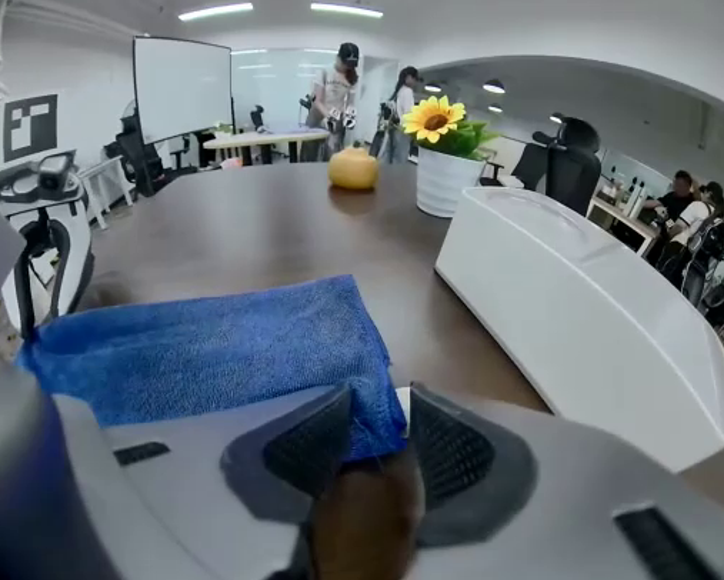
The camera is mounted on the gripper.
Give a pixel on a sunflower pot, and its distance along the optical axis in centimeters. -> 440,185, 29.2 centimetres
